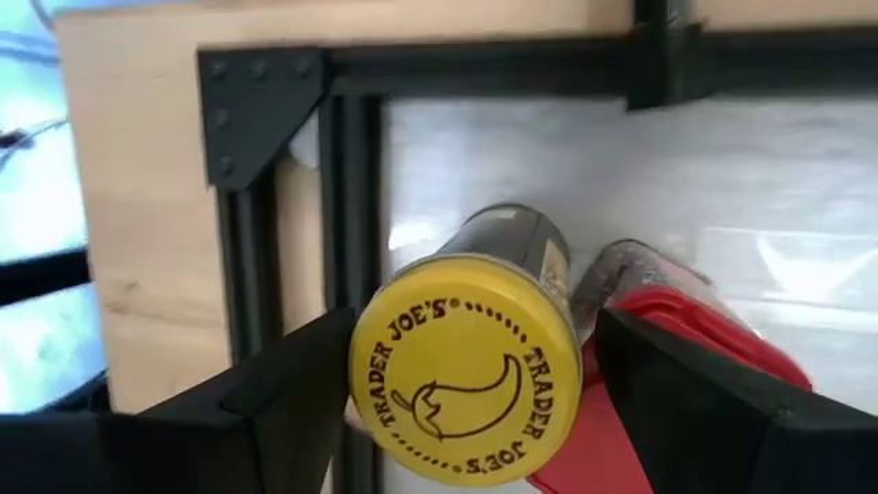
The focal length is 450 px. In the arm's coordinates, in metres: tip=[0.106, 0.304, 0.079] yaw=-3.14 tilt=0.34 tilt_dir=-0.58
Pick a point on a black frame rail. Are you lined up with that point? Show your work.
Black frame rail: at (672, 63)
Spot straight below the gripper: (482, 328)
Error right in the picture ≈ 0.048 m
Error up in the picture ≈ 0.072 m
Picture right, in the arm's axes = (cos(yaw), sin(yaw)) = (cos(-3.14), sin(-3.14)) = (-1.000, -0.002)
Picture up, in the arm's axes = (-sin(yaw), cos(yaw)) = (0.002, -1.000)
Move = error right × picture right + error up × picture up = 0.048 × (-1.000, -0.002) + 0.072 × (0.002, -1.000) = (-0.048, -0.072) m
New position = tip + move = (0.106, 0.304) + (-0.048, -0.072) = (0.058, 0.232) m
Distance to move = √((-0.048)² + (-0.072)²) = 0.087 m
Lined up (within 0.02 m)? 0.087 ≥ 0.02, so no
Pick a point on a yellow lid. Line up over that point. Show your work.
Yellow lid: at (464, 350)
Spot straight below the gripper: (482, 328)
Error right in the picture ≈ 0.001 m
Error up in the picture ≈ 0.004 m
Picture right, in the arm's axes = (cos(yaw), sin(yaw)) = (cos(-3.14), sin(-3.14)) = (-1.000, -0.002)
Picture up, in the arm's axes = (-sin(yaw), cos(yaw)) = (0.002, -1.000)
Move = error right × picture right + error up × picture up = 0.001 × (-1.000, -0.002) + 0.004 × (0.002, -1.000) = (-0.001, -0.004) m
New position = tip + move = (0.106, 0.304) + (-0.001, -0.004) = (0.105, 0.300) m
Distance to move = √((-0.001)² + (-0.004)²) = 0.004 m
Lined up already (within 0.02 m)? 0.004 < 0.02, so yes
